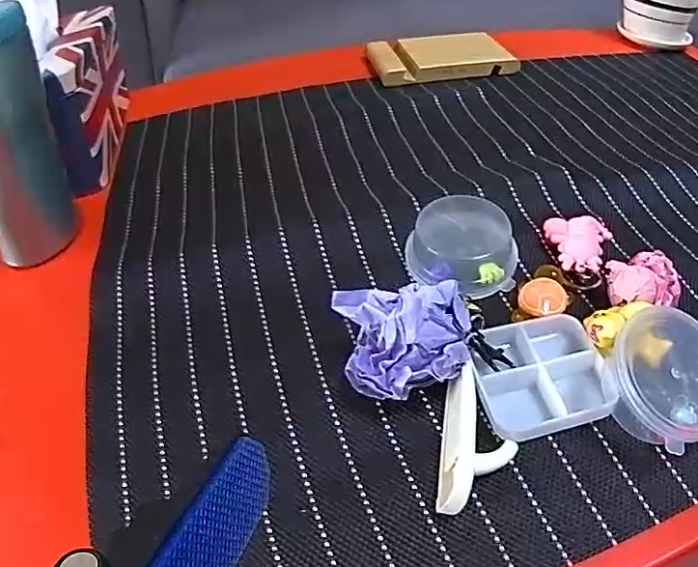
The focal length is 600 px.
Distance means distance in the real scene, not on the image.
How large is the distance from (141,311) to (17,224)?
116mm

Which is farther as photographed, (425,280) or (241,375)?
(425,280)

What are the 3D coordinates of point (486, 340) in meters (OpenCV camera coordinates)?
(0.062, 0.026, 0.263)

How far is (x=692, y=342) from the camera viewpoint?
21.8cm

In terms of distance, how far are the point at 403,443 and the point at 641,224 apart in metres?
0.21

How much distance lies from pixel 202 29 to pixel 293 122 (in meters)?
0.44

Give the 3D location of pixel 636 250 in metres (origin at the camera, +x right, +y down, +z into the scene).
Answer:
(0.165, -0.019, 0.314)

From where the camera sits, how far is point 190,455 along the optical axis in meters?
0.25

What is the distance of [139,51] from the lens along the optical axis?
0.65m

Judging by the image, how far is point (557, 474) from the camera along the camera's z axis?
0.22 metres

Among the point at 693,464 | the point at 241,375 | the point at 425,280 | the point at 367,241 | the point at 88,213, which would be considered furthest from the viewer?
the point at 88,213

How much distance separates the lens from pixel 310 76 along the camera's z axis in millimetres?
523

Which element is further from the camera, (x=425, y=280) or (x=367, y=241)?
(x=367, y=241)

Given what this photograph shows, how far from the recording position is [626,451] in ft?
0.72

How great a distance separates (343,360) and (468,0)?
0.69 metres

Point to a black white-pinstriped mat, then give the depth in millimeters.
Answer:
(279,238), 339 millimeters

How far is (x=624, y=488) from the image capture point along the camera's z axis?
208 millimetres

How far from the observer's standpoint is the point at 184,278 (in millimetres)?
325
